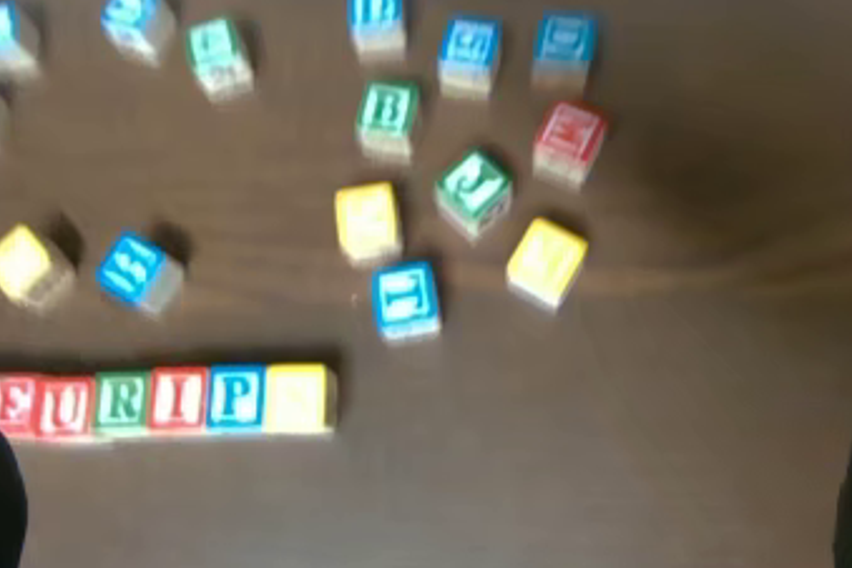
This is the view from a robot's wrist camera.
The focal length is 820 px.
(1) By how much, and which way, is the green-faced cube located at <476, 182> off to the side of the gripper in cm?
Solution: right 3.0 cm
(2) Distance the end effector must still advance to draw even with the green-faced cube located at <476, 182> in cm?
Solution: about 32.0 cm
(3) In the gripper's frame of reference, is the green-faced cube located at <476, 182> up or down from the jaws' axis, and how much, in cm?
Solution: down 10.4 cm
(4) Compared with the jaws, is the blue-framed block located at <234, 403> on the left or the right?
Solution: left
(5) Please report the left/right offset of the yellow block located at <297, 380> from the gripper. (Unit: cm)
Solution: left 5.9 cm
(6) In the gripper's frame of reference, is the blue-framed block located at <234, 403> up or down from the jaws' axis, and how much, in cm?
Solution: down 19.3 cm
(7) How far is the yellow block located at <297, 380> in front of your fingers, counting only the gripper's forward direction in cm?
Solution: about 25.4 cm
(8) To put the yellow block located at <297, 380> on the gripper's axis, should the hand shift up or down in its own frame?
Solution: down
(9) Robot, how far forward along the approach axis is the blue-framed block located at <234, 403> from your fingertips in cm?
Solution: about 24.9 cm
